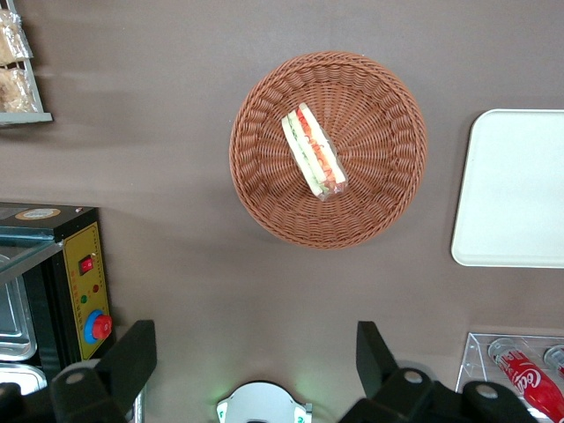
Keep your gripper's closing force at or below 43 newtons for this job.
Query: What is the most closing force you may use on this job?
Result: 43 newtons
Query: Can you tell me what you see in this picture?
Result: I see a grey surface with a wrapped sandwich in a round woven basket, a white tray, red bottles in a clear bin, a black and yellow appliance, and wrapped food on a rack.
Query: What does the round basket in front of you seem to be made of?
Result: Woven wicker or rattan
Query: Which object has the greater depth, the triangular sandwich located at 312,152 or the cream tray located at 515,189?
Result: The cream tray
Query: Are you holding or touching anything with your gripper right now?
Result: No, my gripper looks empty and isn't touching anything.
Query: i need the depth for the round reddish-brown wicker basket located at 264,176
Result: Approx. 56.6 cm
